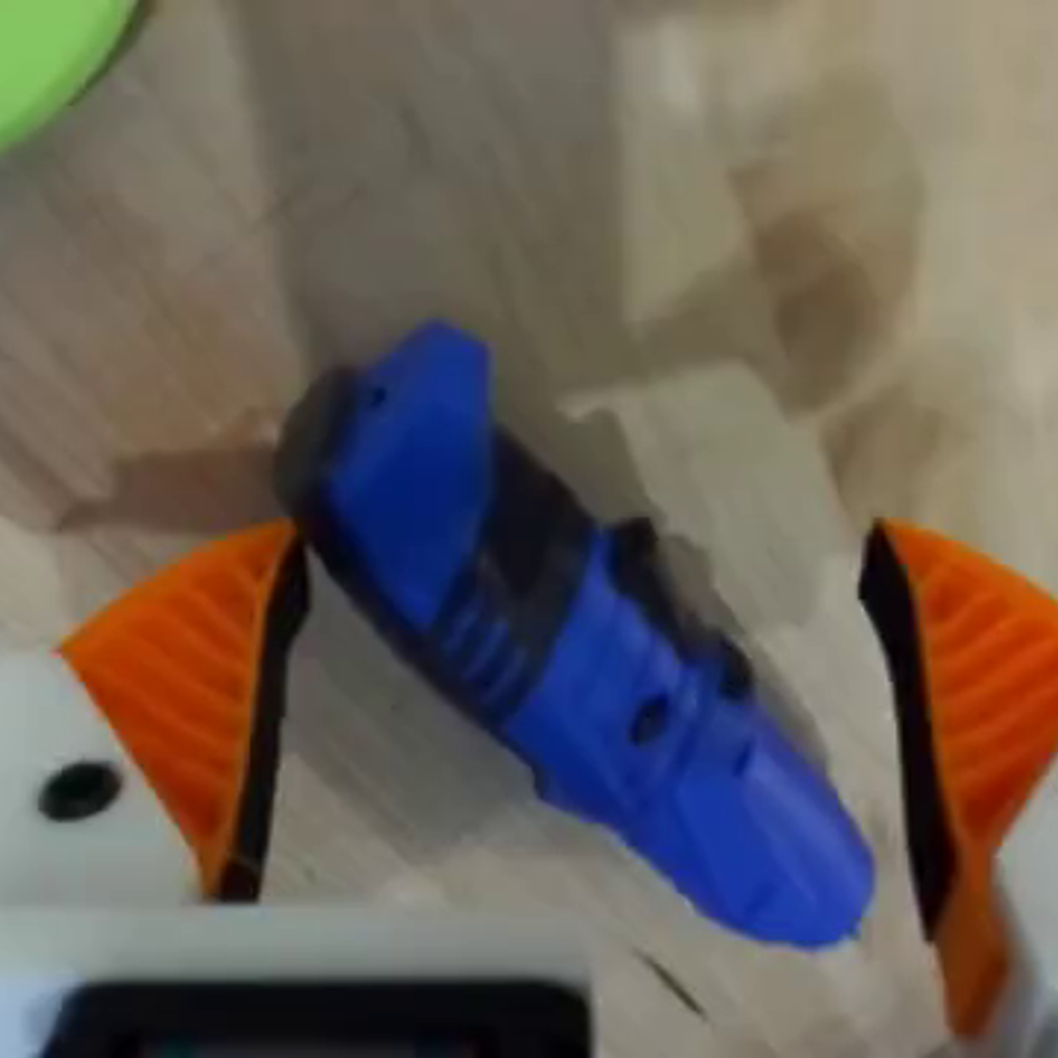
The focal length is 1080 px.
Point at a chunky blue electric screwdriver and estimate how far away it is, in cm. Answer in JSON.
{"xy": [512, 592], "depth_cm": 18.7}
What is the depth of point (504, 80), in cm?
17.6
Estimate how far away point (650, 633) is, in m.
0.21
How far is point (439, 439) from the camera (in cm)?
18.9
